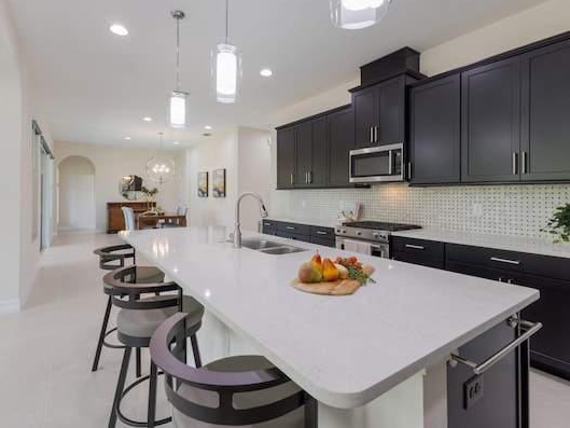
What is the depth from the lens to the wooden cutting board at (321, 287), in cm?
130.0
